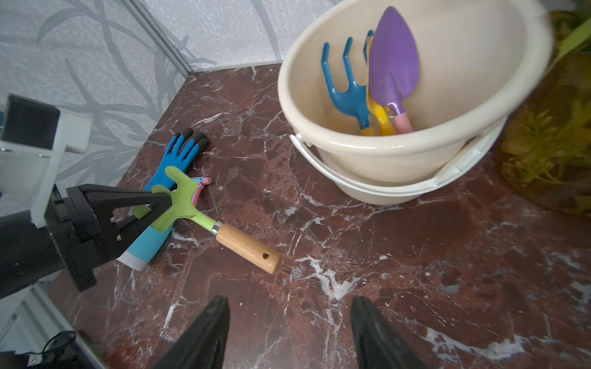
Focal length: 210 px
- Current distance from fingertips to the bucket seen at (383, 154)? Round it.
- Approx. 0.12 meters
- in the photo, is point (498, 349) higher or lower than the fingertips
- Lower
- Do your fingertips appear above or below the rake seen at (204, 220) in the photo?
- Below
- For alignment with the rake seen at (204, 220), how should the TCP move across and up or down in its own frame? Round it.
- 0.11 meters to the left, 0.06 meters down
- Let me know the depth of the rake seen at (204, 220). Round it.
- Approx. 0.26 meters
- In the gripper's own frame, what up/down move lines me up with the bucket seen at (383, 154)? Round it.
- 0.04 meters up
